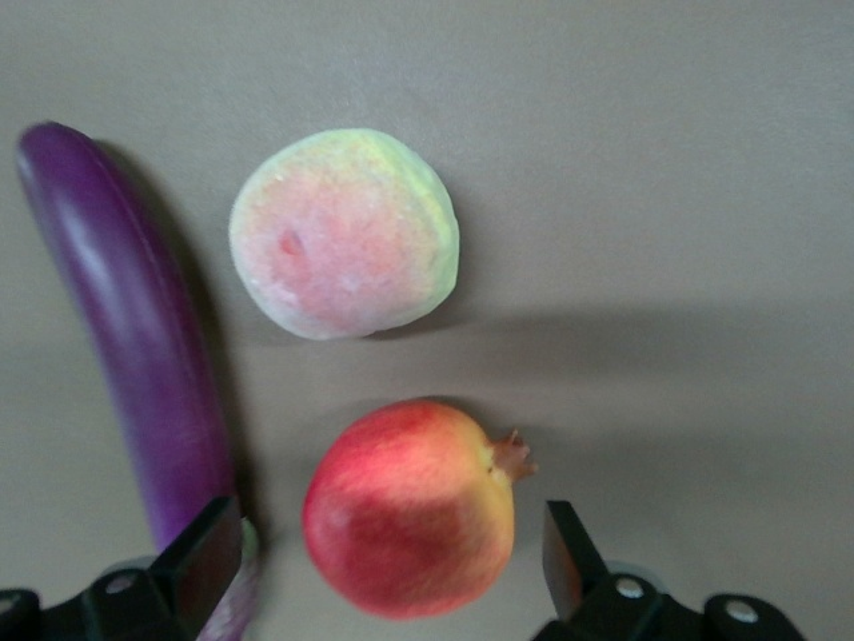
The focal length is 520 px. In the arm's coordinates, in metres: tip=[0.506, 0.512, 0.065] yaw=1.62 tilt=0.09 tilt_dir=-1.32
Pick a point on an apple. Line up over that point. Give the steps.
Apple: pixel (411, 508)
Spot straight below the gripper: (397, 508)
Offset right in the image ≈ 0.004 m
Offset up in the image ≈ 0.000 m
Image right, in the arm's axes = (cos(yaw), sin(yaw)) = (cos(1.62), sin(1.62)) = (-0.049, 0.999)
Image up, in the arm's axes = (-sin(yaw), cos(yaw)) = (-0.999, -0.049)
Move = offset right * image right + offset up * image up = 0.004 * (-0.049, 0.999) + 0.000 * (-0.999, -0.049) = (0.000, 0.004) m
Goal = tip + move = (0.506, 0.512) + (0.000, 0.004) = (0.506, 0.516) m
Distance to move = sqrt(0.000^2 + 0.004^2) = 0.004 m
Lined up already (within 0.02 m)? 0.004 < 0.02, so yes
